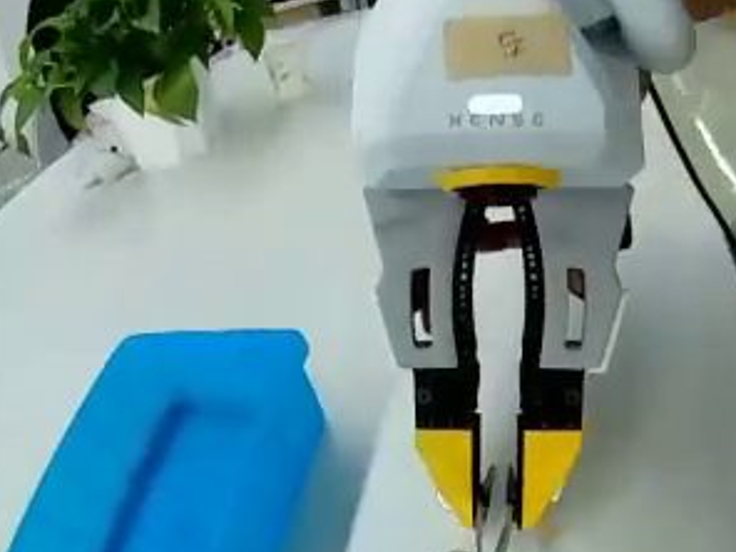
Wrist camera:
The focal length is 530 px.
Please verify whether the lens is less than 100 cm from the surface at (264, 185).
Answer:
Yes.
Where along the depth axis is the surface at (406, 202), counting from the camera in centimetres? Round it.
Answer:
17
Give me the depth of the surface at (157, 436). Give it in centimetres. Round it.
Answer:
28
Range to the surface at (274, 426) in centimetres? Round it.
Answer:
21
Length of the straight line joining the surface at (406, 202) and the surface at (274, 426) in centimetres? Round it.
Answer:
11
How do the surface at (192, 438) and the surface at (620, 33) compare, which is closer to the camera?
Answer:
surface at (620, 33)
